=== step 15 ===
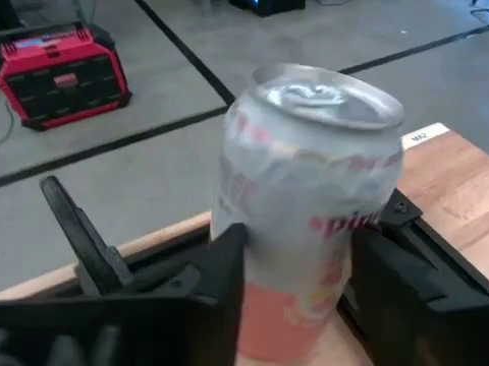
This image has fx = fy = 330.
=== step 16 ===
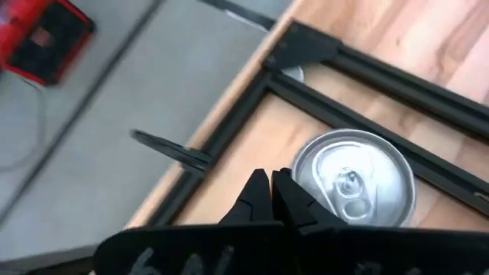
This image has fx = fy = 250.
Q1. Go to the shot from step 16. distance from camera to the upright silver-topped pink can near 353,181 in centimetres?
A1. Looks like 15.2 centimetres.

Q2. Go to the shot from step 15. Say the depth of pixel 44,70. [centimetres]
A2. Looks like 158.2 centimetres.

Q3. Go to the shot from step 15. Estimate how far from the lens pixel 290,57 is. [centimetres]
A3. Roughly 218.8 centimetres.

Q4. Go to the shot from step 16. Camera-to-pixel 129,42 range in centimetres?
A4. That's 148.6 centimetres.

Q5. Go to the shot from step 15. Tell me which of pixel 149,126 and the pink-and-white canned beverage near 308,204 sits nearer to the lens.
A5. It looks like the pink-and-white canned beverage near 308,204 is nearer.

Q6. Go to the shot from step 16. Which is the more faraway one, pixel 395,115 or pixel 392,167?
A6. Probably pixel 395,115.

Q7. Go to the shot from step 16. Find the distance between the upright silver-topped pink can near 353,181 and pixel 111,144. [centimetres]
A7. Just about 144.1 centimetres.

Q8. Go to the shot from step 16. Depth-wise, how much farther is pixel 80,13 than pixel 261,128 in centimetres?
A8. Approximately 125.6 centimetres.

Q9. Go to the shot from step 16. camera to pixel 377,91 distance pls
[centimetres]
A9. Roughly 23.9 centimetres from the viewpoint.

